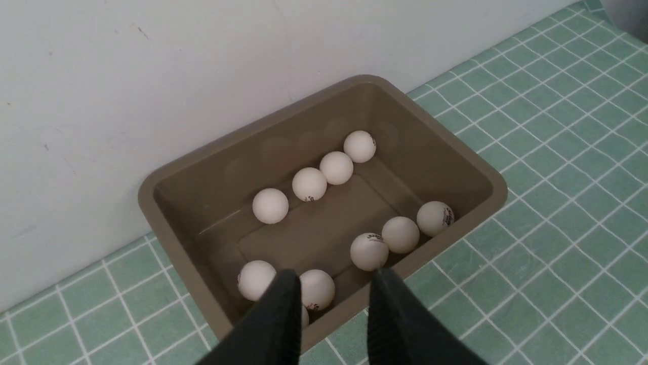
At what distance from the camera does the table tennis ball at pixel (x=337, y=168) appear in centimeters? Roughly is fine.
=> About 54 centimetres from the camera.
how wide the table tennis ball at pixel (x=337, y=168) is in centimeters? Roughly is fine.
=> Probably around 4 centimetres.
